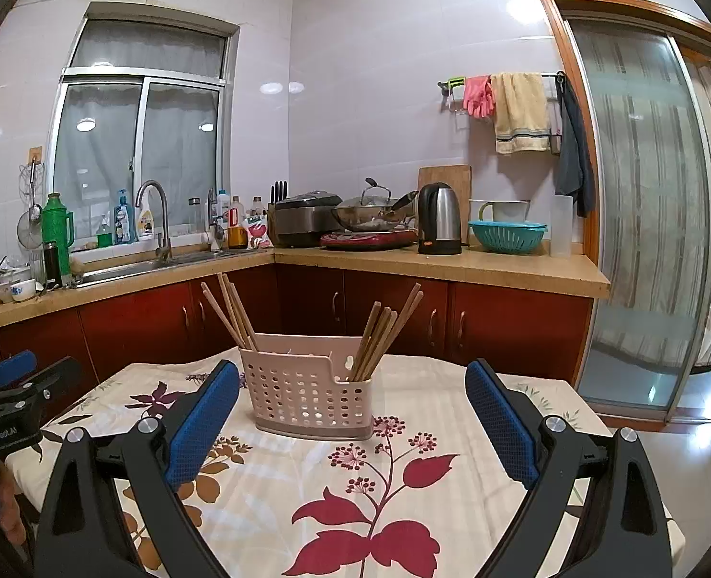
**Give the depth of the floral tablecloth at (391, 515) relative to the camera. Tell me briefly.**
It's roughly 26 cm from the lens.

**What distance is the spot at (332, 229) from the camera at? Tell me briefly.**
That's 128 cm.

**In terms of distance from the camera, by what margin does the spot at (303, 139) exceed the spot at (368, 428)? Tell me briefly.**
Just about 130 cm.

**Tell me the distance from the viewpoint to the spot at (110, 233). Tell me briefly.**
The depth is 102 cm.

**Which one is more in the foreground, the spot at (246, 262) or the spot at (515, 306)? Tell me briefly.**
The spot at (515, 306) is closer.

**Could you check if the spot at (122, 180) is closer to the camera than 60 cm? True or false?**
false

